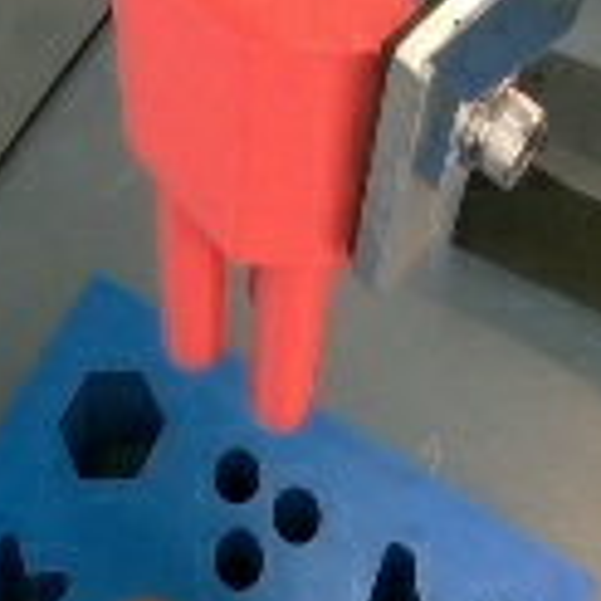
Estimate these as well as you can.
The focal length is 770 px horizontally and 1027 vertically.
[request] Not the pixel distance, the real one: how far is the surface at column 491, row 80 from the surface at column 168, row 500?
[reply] 22.4 centimetres
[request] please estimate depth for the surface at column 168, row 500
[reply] 29.8 centimetres
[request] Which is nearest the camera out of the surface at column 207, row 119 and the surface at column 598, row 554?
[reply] the surface at column 207, row 119
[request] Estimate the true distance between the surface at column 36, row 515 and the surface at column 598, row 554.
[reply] 24.6 centimetres
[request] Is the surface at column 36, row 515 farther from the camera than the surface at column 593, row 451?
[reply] no
